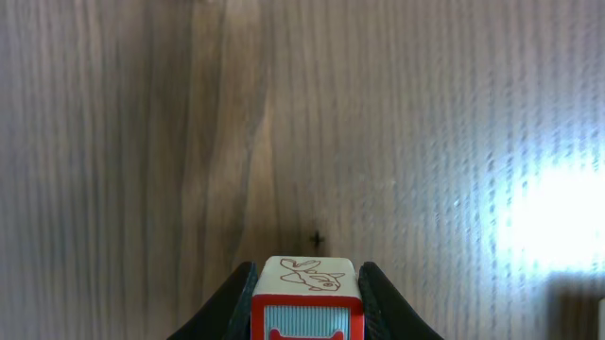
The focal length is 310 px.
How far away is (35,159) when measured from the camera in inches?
5.82

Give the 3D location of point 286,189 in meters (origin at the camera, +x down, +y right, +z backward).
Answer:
(0.008, -0.007, -0.124)

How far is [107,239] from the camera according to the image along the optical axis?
14.2cm

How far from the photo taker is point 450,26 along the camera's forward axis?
11.0cm

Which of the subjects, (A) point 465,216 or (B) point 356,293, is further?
(A) point 465,216

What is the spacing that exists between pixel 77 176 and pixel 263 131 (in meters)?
0.09

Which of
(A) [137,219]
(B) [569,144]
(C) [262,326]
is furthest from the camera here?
(A) [137,219]

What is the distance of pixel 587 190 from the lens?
0.10m

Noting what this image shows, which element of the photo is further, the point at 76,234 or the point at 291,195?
the point at 76,234

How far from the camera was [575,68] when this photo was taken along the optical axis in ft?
0.34

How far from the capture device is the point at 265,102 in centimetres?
12.4

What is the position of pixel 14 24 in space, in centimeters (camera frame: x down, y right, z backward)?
(-7.0, -13.9, -14.6)

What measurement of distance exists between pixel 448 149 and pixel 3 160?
0.679ft

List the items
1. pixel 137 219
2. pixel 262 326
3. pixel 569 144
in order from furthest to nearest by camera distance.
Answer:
pixel 137 219
pixel 569 144
pixel 262 326

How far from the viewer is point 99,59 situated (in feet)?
0.45

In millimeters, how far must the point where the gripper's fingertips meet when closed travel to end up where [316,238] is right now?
29

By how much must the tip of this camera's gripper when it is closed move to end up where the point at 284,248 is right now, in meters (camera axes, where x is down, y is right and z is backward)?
(-0.002, -0.008, -0.030)

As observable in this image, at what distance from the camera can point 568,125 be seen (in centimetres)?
10.4

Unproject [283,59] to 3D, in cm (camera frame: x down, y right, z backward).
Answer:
(-4.4, -0.9, -12.2)

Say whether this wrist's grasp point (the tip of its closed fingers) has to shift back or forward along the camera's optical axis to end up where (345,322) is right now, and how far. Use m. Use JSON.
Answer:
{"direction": "back", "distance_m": 0.019}

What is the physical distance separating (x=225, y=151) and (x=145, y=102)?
4.4 centimetres

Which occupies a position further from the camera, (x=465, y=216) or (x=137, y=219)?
(x=137, y=219)

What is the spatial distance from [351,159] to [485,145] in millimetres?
48

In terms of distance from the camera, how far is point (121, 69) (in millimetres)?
136

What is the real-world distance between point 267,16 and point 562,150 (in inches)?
4.68

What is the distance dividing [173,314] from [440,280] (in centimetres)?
11.5

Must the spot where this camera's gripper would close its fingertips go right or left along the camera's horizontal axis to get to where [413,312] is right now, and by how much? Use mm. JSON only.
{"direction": "right", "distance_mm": 24}
